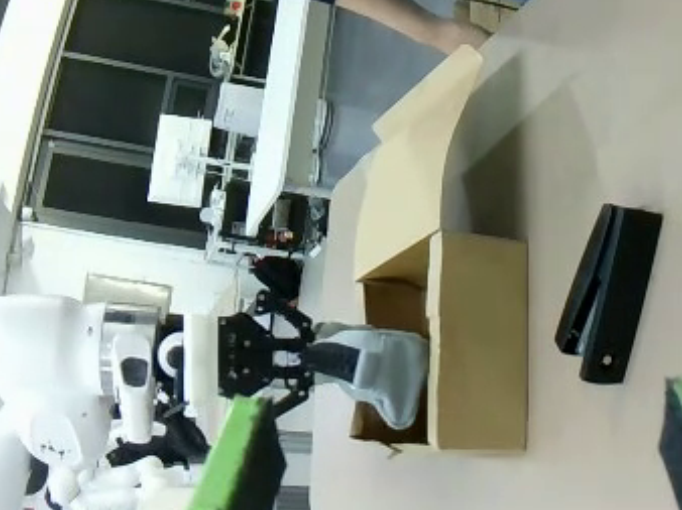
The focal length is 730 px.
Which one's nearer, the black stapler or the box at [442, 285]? I'd say the black stapler.
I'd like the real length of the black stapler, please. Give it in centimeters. 11.8 cm, roughly.
